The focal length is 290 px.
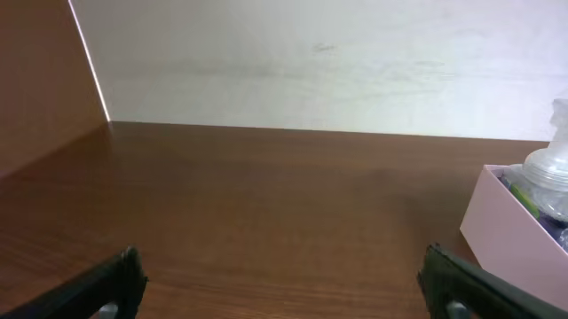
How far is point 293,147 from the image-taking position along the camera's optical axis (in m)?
0.56

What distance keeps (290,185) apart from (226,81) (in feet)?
0.99

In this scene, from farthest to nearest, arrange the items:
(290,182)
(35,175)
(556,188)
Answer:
1. (35,175)
2. (290,182)
3. (556,188)

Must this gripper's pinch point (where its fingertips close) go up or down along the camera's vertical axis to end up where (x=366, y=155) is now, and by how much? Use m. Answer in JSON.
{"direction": "up", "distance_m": 0.042}

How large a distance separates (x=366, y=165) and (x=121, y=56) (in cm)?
57.6

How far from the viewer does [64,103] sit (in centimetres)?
59.9

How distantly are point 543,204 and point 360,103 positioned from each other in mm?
389

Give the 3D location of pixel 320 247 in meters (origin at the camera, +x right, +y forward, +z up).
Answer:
(0.041, 0.333, -0.101)

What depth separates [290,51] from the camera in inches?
22.30

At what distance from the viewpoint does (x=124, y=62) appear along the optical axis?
2.102 feet

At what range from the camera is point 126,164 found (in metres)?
0.52

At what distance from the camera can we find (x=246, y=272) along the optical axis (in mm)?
305

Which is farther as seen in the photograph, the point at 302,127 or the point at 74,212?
the point at 302,127

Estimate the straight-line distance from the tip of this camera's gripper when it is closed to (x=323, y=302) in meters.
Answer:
0.21

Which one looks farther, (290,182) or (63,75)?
(63,75)

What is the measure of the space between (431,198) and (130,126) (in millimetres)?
656

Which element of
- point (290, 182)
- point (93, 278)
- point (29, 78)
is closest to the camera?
point (93, 278)

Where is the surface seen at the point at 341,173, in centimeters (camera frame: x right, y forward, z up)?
(9.3, 47.7, -2.1)

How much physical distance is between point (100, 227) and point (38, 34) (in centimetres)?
43.0

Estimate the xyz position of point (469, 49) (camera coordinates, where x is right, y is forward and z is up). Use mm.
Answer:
(328, 508, 198)

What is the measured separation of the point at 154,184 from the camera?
0.46m

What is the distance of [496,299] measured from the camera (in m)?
0.06

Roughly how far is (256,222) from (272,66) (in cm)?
34.5

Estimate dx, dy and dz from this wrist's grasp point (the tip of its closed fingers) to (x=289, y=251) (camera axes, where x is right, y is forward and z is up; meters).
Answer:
(0.006, 0.234, -0.071)

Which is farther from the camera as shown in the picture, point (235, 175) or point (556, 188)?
point (235, 175)

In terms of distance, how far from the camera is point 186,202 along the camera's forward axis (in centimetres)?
41.5

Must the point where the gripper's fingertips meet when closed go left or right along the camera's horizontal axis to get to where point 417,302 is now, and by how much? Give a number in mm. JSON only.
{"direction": "right", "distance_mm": 126}
